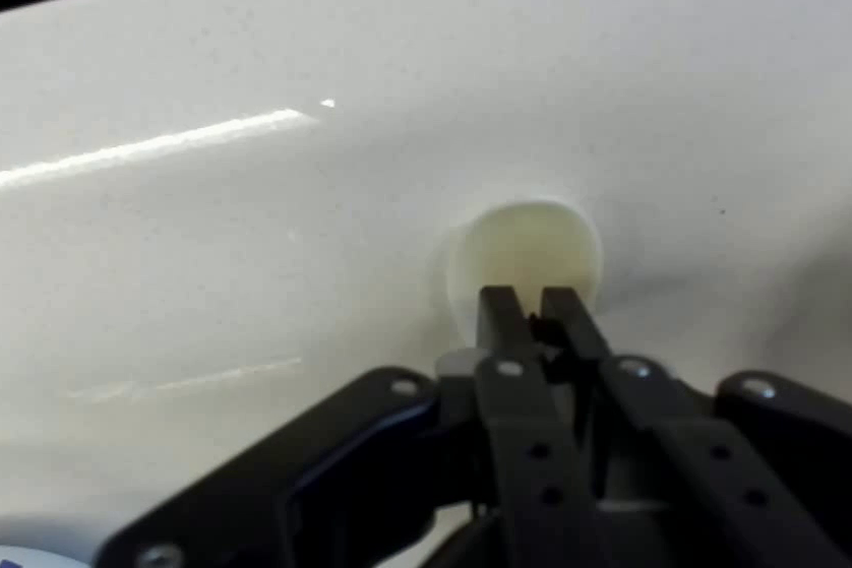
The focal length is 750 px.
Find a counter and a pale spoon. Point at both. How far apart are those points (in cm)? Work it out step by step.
Counter: at (88, 301), depth ≈ 18.8 cm
Pale spoon: at (532, 243), depth ≈ 17.4 cm
Difference across the image ≈ 11.0 cm
Depth difference = 18.8 − 17.4 = 1.4 cm
Total distance = √(difference across the image² + depth difference²) = √(11.0² + 1.4²) = 11.1 cm
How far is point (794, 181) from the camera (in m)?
0.17
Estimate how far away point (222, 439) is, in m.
0.20
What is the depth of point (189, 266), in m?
0.18
